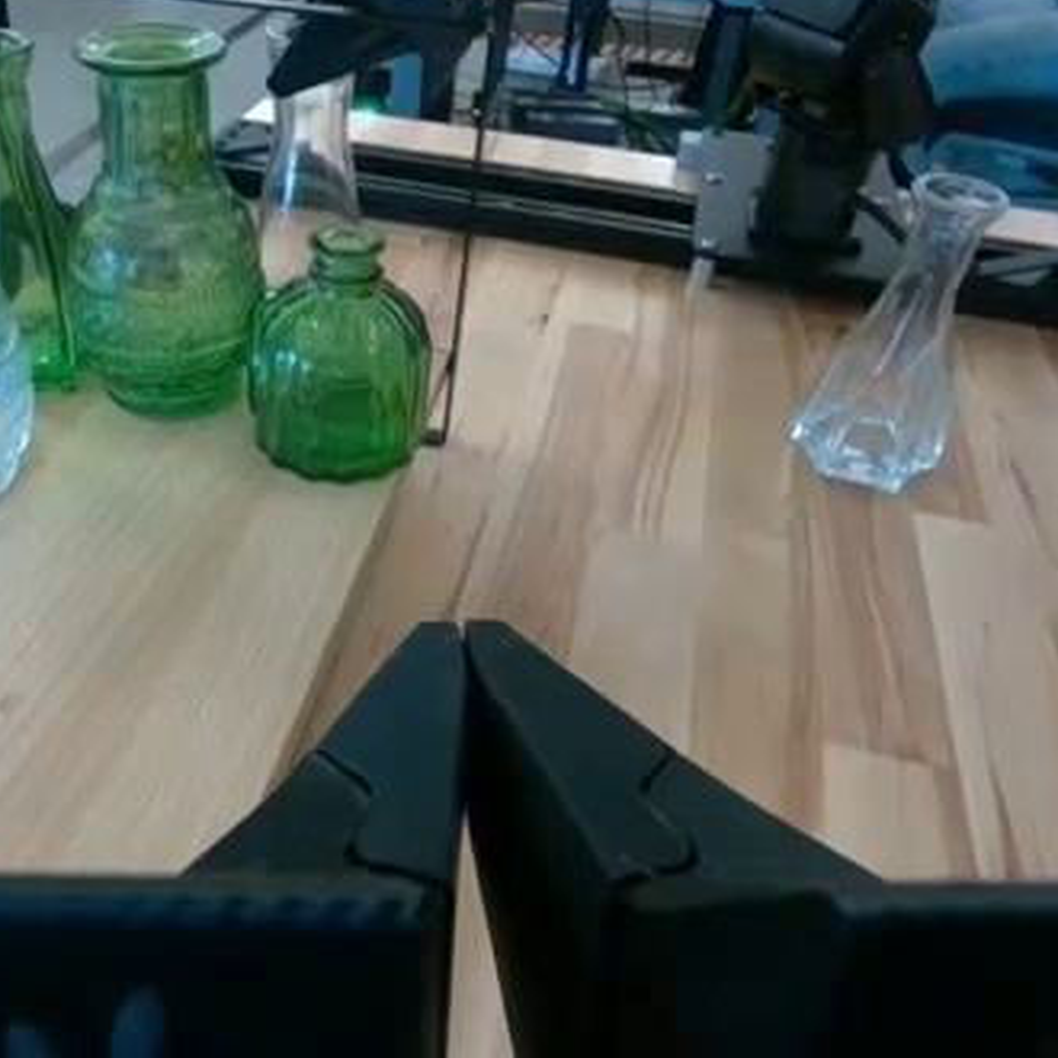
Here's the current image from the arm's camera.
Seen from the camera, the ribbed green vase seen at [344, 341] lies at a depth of 36 centimetres.
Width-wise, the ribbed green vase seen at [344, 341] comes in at 6 centimetres.
